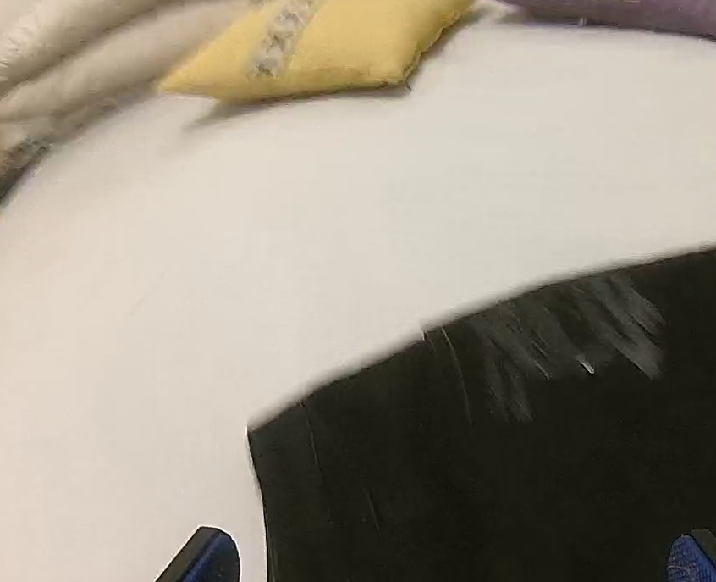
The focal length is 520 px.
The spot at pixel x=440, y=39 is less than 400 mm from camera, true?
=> No.
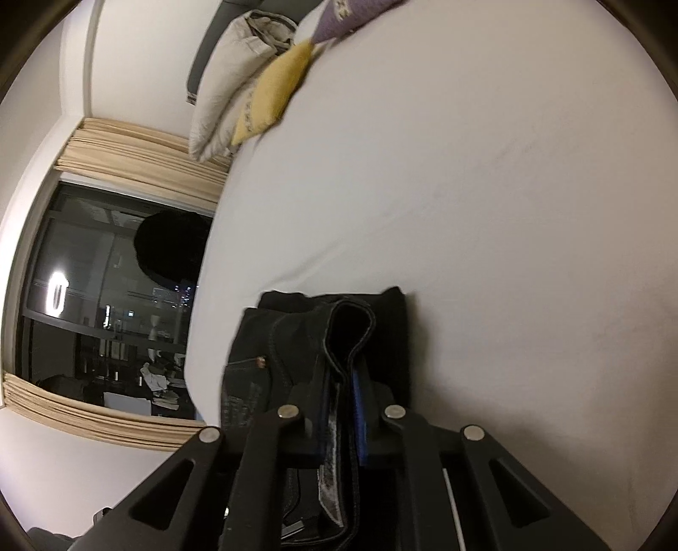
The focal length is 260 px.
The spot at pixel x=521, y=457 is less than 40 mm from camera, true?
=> No.
